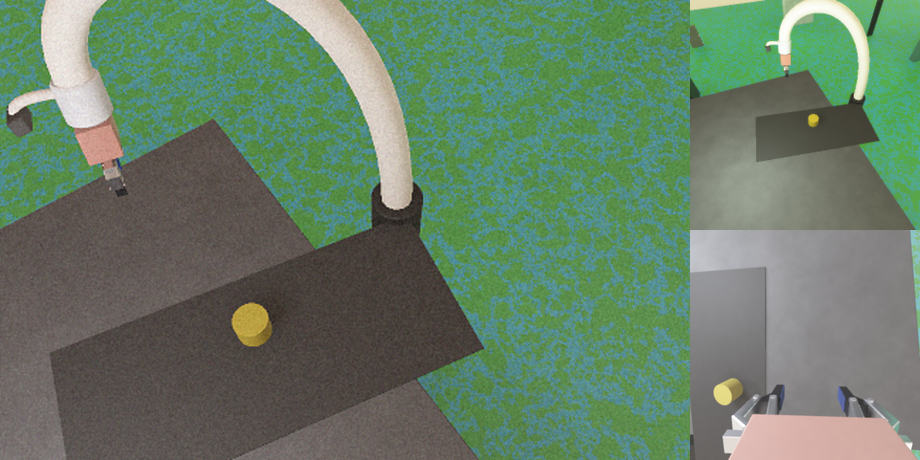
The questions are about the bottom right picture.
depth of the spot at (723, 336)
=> 35.0 centimeters
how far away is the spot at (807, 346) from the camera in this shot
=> 30.2 centimeters
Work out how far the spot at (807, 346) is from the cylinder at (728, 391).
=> 22.3 centimeters
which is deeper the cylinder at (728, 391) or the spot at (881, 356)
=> the cylinder at (728, 391)
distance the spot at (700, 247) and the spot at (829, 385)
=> 47.1 centimeters
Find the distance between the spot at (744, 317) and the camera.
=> 32.8 centimeters
